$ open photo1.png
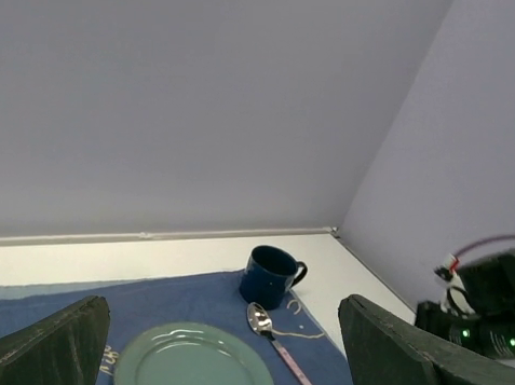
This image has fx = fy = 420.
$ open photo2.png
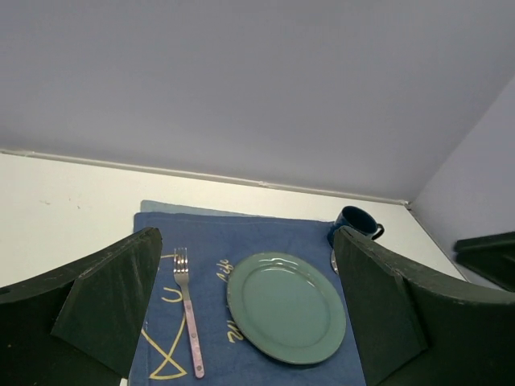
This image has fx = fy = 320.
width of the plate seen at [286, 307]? Something like 0.217 metres.
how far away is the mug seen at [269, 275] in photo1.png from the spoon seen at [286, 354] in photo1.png Estimated: 0.134 metres.
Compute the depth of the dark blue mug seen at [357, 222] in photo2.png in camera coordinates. Roughly 0.742 metres from the viewpoint.
